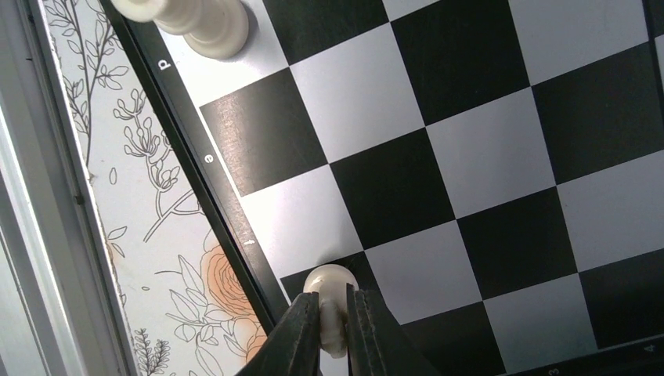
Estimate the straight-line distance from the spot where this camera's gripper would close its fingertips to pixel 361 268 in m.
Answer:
0.02

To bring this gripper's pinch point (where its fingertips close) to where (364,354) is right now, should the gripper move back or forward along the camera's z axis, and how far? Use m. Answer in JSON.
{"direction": "back", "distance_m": 0.031}

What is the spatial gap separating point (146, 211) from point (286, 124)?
0.241 feet

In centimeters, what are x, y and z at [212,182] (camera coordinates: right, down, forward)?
(-4.0, -0.3, 11.1)

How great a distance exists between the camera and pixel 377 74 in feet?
0.32

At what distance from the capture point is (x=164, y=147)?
127 mm

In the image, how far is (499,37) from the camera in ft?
0.31

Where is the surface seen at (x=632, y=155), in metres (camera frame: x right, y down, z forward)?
(0.089, -0.011, 0.099)

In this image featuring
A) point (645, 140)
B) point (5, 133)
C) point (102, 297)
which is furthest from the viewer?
point (102, 297)

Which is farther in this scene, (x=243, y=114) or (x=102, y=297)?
(x=102, y=297)

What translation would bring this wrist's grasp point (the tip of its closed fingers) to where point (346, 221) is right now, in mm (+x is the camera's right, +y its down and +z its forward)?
(2, -24, 16)

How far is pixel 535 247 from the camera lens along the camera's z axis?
0.355 ft

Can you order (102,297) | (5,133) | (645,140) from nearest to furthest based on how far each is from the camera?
(645,140), (5,133), (102,297)

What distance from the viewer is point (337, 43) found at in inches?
3.84

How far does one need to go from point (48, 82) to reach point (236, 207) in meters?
0.11

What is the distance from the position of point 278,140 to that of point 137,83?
6.1 cm

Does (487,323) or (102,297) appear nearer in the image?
(487,323)

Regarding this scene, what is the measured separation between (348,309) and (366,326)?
13 millimetres

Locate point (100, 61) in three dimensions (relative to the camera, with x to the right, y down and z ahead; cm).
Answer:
(-8.5, -4.7, 12.1)

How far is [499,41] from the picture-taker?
94 millimetres

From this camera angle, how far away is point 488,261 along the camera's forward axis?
11.0 cm

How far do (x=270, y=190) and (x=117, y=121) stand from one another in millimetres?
68

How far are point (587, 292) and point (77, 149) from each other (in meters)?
0.21

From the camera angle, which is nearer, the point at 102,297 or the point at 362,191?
the point at 362,191

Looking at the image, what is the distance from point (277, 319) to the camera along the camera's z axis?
0.12 metres

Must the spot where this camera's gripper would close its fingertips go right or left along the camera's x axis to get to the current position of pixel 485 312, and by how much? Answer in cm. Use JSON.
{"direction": "right", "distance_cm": 5.0}

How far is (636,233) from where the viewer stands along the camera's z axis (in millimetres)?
104
